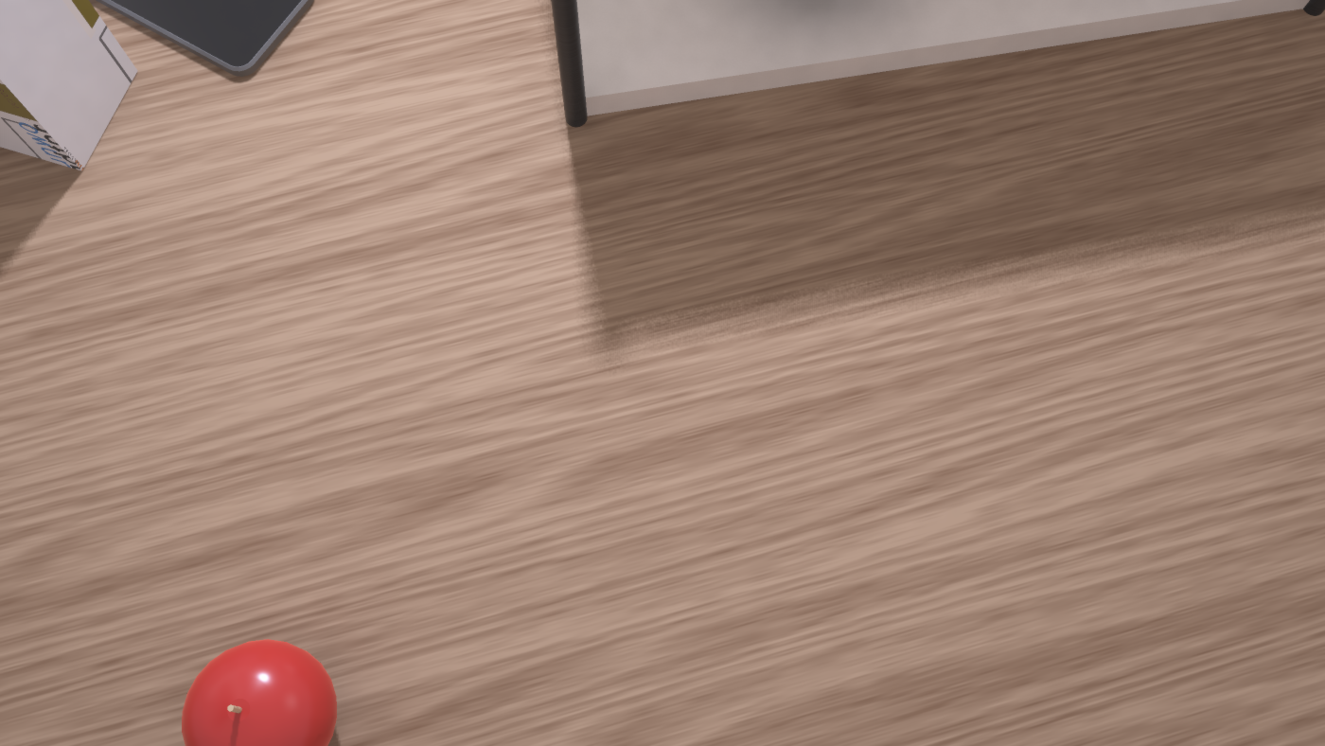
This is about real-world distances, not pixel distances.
Now find how far the point at x=407, y=737 is from the point at x=755, y=23. -> About 0.414 m
From where the camera sits, does the point at x=407, y=737 lie nearer than the point at x=1213, y=29? True or false? -> True
How far does the camera sit from the point at x=760, y=14? -> About 0.651 m
What's the length of the vector from the point at x=18, y=5 to the point at x=190, y=516? -> About 0.254 m
Which is nearer to us in this shot, the point at x=18, y=5 or the point at x=787, y=6? -> The point at x=18, y=5
